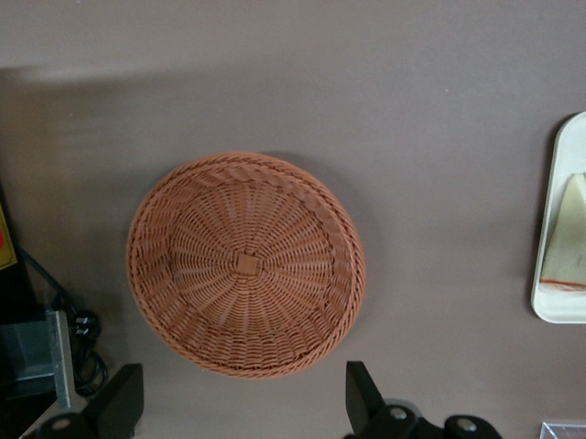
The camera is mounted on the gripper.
Tell which is farther away: the surface at (167, 337) or the surface at (253, 419).
A: the surface at (167, 337)
B: the surface at (253, 419)
B

How much distance lies between the surface at (18, 230) and the surface at (473, 329), point to point?
A: 131.5 centimetres
B: 31.7 centimetres
C: 64.6 centimetres
C

From where the camera is, is the surface at (43, 266) the more distant one compared to the surface at (69, 30)?
A: No
B: Yes
B

Tell me how far into the scene the surface at (473, 329) sits, measured from the camera.
A: 25.4 centimetres
B: 48.1 centimetres
B

dist the surface at (253, 419) to the surface at (72, 101)?
A: 51.7 centimetres
B: 26.3 centimetres
A

Give me the depth of the surface at (18, 230).
A: 31.9 centimetres
B: 20.6 centimetres
C: 49.5 centimetres
C

In this picture, how far from the camera is the surface at (72, 101)?
A: 149.2 centimetres
B: 44.3 centimetres
C: 81.3 centimetres
B

